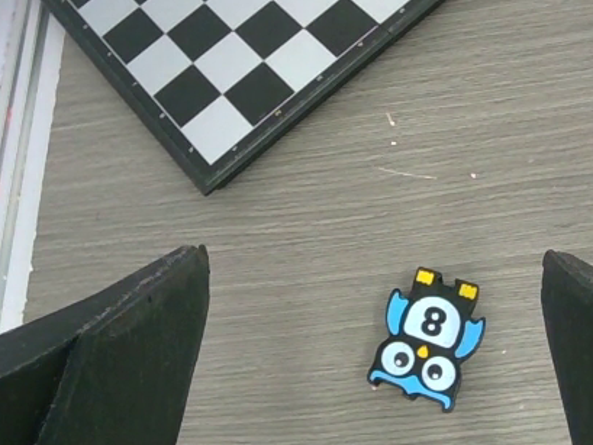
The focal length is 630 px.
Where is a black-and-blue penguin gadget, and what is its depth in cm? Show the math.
Pixel: (432, 341)
Edge pixels: (408, 397), (446, 284)
Apparent size = √((446 − 408)² + (397 − 284)²) = 119 px
Real size ≈ 6.2 cm
Distance from the camera = focal length × real size / apparent size = 630 × 6.2 / 119 = 32.8 cm
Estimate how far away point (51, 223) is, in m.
0.41
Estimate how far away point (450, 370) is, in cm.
32.7
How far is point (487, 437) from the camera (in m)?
0.33
